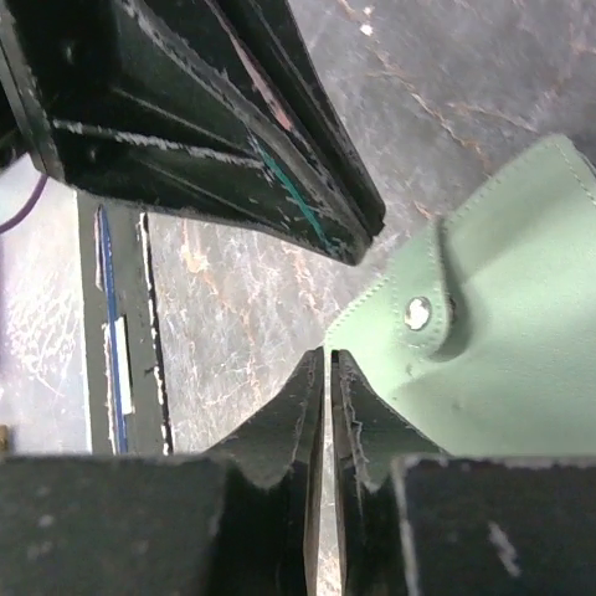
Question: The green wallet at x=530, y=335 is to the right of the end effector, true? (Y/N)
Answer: Y.

